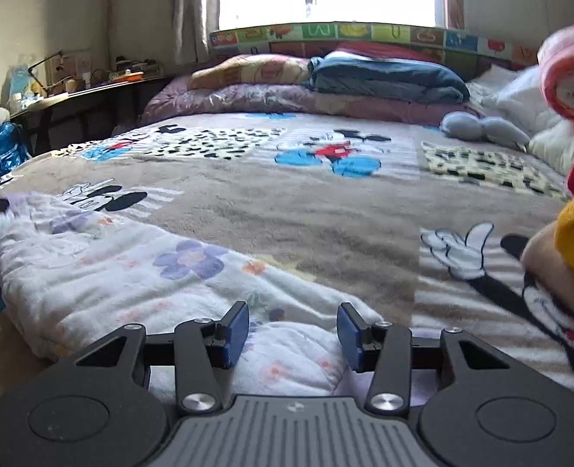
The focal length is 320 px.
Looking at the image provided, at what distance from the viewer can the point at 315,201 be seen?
38.3 centimetres

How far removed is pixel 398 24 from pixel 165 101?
3.790 feet

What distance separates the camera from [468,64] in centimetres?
116.6

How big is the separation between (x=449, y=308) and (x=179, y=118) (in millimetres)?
1184

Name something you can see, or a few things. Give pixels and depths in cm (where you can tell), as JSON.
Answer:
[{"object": "floral garment", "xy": [133, 270]}, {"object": "cartoon-print blanket", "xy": [297, 201], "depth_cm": 38.5}]

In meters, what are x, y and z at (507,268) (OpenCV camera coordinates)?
(0.205, 0.032, 0.247)

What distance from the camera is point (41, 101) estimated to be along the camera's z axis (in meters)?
0.982

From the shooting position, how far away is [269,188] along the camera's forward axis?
42.8cm

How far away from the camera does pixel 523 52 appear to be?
1014 mm

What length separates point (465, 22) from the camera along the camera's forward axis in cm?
109.9

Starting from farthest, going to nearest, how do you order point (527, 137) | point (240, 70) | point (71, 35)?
point (71, 35), point (240, 70), point (527, 137)

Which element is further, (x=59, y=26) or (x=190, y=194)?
(x=59, y=26)

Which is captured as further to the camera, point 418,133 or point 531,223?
point 418,133

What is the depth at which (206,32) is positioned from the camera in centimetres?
147.4

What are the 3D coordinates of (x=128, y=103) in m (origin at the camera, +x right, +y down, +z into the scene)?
(-1.111, -0.909, 1.920)

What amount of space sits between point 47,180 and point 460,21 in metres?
1.715

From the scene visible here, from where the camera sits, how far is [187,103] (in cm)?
125.2

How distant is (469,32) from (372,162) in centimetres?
119.9
